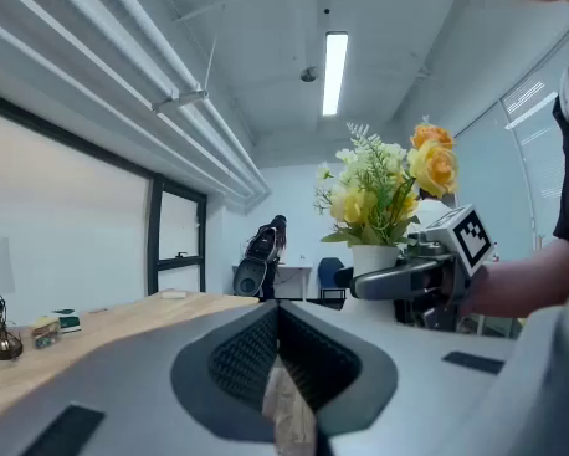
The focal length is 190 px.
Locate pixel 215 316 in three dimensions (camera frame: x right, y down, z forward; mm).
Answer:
(-35, 46, 89)

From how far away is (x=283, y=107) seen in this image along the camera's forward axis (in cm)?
270.3

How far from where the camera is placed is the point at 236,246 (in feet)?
9.466

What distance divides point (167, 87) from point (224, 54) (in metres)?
1.479

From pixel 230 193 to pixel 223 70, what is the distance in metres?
1.724

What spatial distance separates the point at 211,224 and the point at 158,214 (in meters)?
0.863

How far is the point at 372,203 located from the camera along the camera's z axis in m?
0.194

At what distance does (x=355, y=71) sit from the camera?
6.412ft

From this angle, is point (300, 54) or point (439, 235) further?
point (300, 54)

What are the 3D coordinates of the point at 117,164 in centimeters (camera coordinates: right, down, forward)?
(-131.3, -47.1, 110.6)

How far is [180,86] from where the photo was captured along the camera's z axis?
2.576 feet

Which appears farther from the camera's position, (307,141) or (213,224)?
(307,141)

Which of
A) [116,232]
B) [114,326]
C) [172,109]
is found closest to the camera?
[114,326]

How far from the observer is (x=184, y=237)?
204.3 centimetres

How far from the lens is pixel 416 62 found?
1651 mm

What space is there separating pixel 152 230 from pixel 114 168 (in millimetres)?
638

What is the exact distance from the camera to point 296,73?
79.66 inches

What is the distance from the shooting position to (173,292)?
1.247 m

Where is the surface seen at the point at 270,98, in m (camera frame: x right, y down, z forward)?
(-0.203, -1.983, 2.477)

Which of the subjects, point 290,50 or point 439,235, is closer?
point 439,235

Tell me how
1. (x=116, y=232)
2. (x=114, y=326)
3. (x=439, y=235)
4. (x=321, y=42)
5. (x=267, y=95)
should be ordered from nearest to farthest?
(x=439, y=235) → (x=114, y=326) → (x=116, y=232) → (x=321, y=42) → (x=267, y=95)

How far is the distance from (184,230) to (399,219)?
227.1cm

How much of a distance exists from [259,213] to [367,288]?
3.169m
